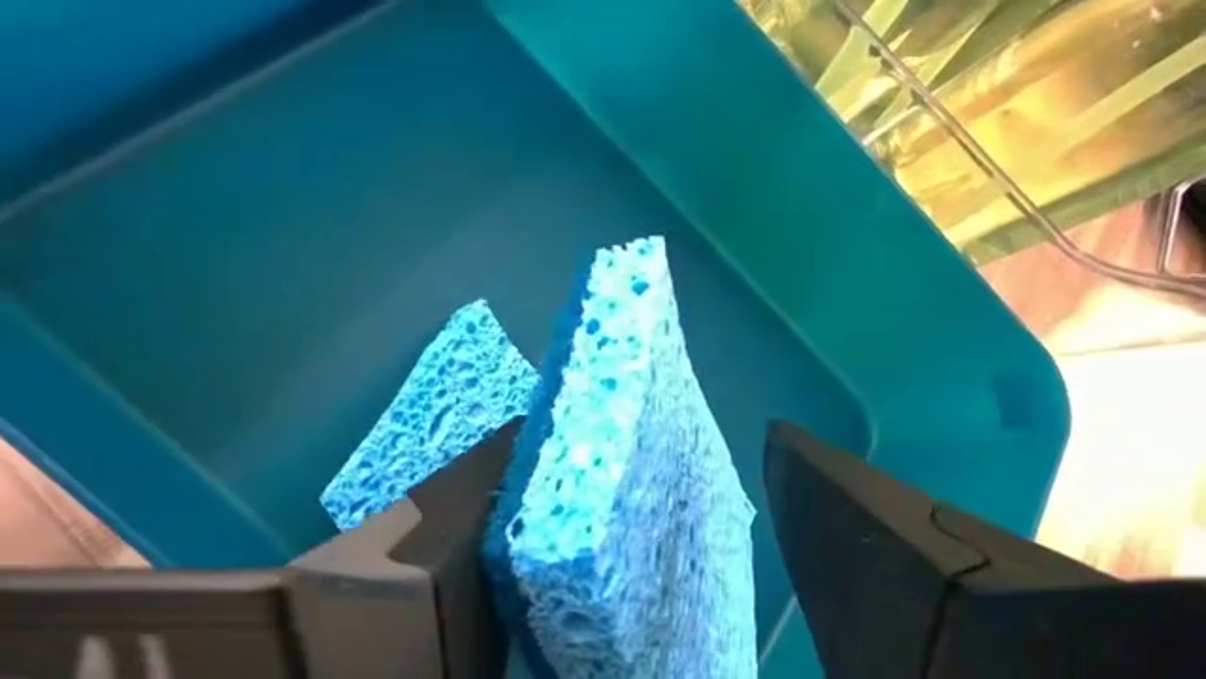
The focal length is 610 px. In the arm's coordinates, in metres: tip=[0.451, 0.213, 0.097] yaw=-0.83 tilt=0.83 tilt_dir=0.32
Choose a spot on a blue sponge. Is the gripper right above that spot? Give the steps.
Blue sponge: pixel (472, 383)
Spot straight below the gripper: (663, 451)
Offset right in the image ~ -0.023 m
Offset up in the image ~ 0.032 m
Image right, in the arm's axes = (cos(yaw), sin(yaw)) = (cos(-0.83), sin(-0.83)) = (0.675, -0.738)
Image up, in the arm's axes = (-sin(yaw), cos(yaw)) = (0.738, 0.675)
Move = offset right * image right + offset up * image up = -0.023 * (0.675, -0.738) + 0.032 * (0.738, 0.675) = (0.008, 0.039) m
Goal = tip + move = (0.451, 0.213) + (0.008, 0.039) = (0.459, 0.252) m
Distance to move = sqrt(0.008**2 + 0.039**2) = 0.040 m
Lined up (within 0.02 m)? 0.040 >= 0.02, so no
